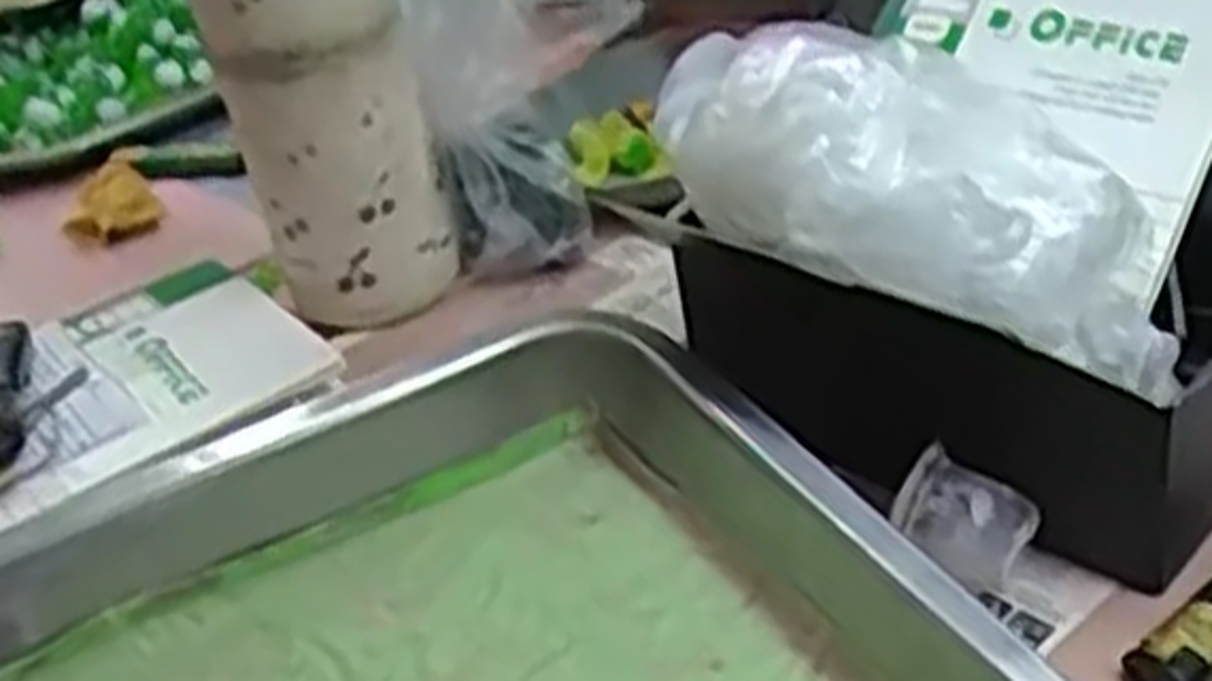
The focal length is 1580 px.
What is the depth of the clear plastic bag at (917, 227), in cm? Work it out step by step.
Edge pixels: (662, 147), (1179, 343)
Real size ≈ 16.8 cm
Size in pixels = √((1179 - 662)² + (343 - 147)²) = 553 px
Depth = focal length · real size / size in pixels = 1580 · 16.8 / 553 = 48.0 cm
